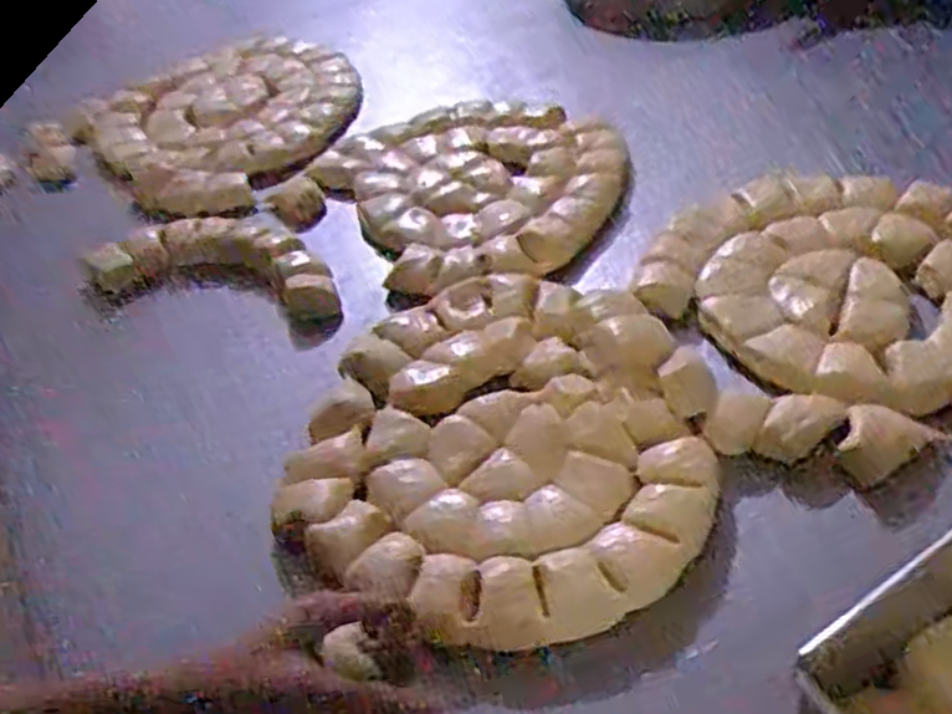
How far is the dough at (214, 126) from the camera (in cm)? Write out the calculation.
Edges: (114, 177), (360, 76)
Actual span ≈ 29.9 cm
Span in the image = √((360 − 114)² + (177 − 76)²) = 266 px
Focal length ≈ 910 px
Depth = focal length × actual span ÷ span in the image = 910 × 29.9 ÷ 266 = 102.3 cm
